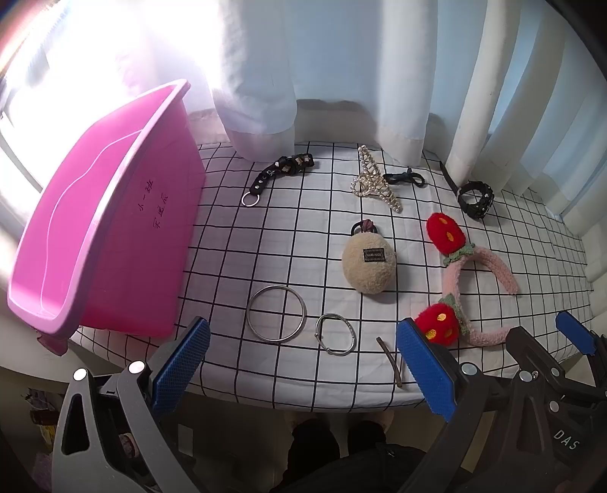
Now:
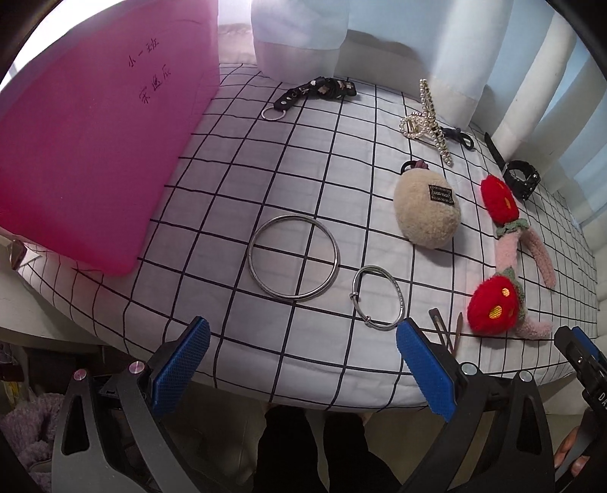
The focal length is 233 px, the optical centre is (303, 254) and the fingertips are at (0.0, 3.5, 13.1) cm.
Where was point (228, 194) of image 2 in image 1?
[228, 275]
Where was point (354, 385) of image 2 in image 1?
[325, 393]
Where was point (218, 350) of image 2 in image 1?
[236, 377]
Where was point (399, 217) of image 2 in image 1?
[346, 275]
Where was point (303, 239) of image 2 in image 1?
[281, 302]
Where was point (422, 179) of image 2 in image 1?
[359, 245]
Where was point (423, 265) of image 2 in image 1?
[370, 306]
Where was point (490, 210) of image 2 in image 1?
[436, 244]
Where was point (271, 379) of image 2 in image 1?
[270, 393]
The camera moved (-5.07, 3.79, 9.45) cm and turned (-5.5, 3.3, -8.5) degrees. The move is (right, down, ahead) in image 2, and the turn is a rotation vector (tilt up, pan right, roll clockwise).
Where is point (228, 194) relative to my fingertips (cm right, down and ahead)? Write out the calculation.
In image 1: (228, 275)
Lens distortion: too large to triangulate
Depth by eye: about 20.2 cm
Right of the camera: about -6.9 cm
Down from the camera: about -5.6 cm
From the fingertips = (right, down, depth) - fingertips = (-6.9, -5.6, 20.2) - (0.0, 3.5, 13.1) = (-6.9, -9.1, 7.1) cm
If I closed now, would that point be between the fingertips? no
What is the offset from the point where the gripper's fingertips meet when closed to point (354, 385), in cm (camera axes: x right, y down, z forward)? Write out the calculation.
In image 1: (325, 393)
Lens distortion: too large to triangulate
Depth by eye: about 15.5 cm
Right of the camera: about 3.9 cm
Down from the camera: about 10.0 cm
From the fingertips = (right, down, depth) - fingertips = (3.9, 10.0, 15.5) - (0.0, 3.5, 13.1) = (3.9, 6.5, 2.4) cm
If I closed now, would that point be between the fingertips? no
